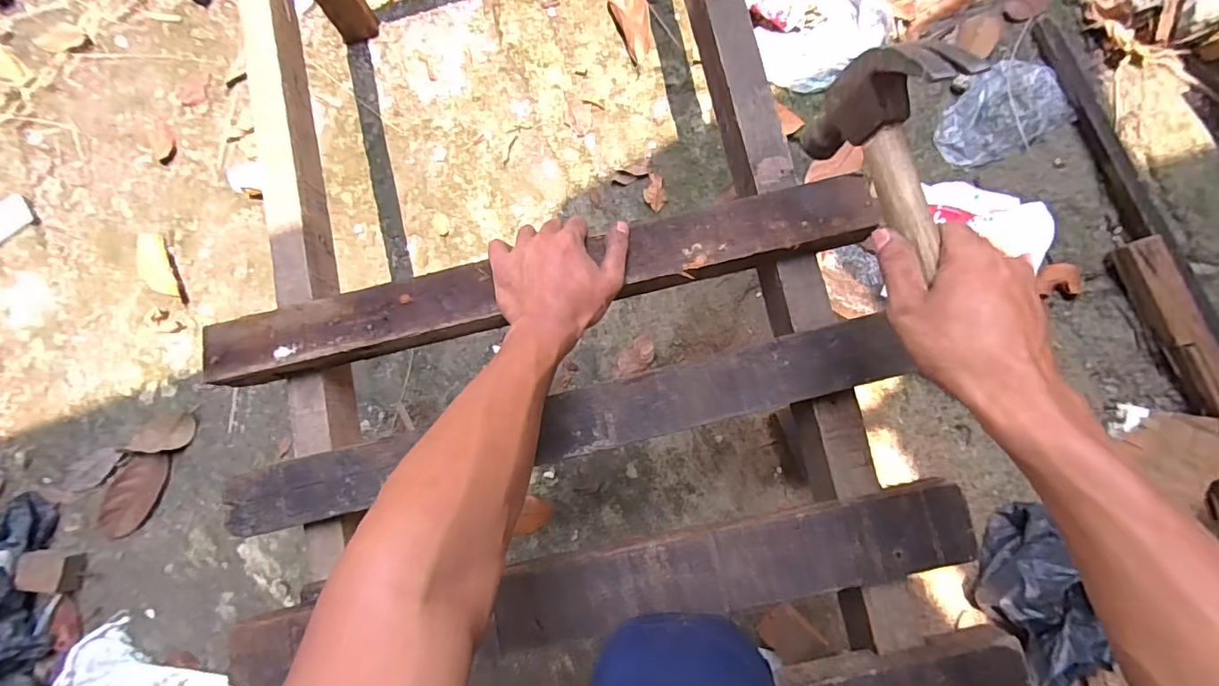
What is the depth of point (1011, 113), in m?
0.801
